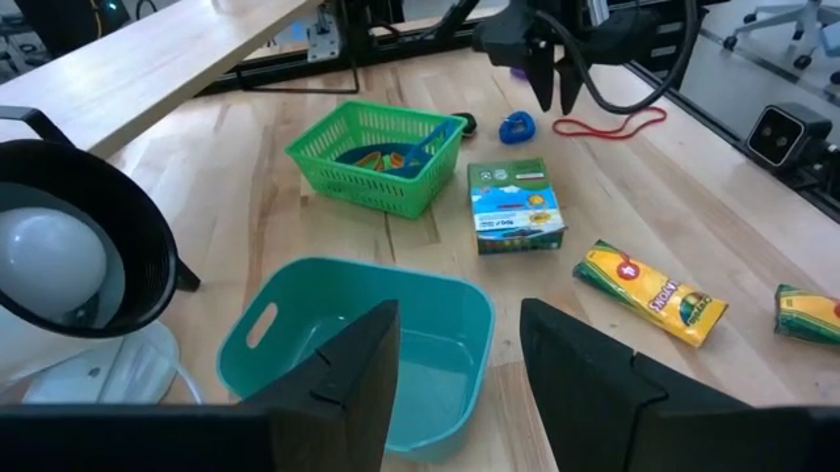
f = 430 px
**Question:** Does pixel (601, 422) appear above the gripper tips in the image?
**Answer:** no

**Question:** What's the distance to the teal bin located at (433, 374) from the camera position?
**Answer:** 28.8 centimeters

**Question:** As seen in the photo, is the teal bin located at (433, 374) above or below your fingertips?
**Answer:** below

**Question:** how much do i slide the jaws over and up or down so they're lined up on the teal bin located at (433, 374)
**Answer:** left 0.4 centimeters, down 12.9 centimeters

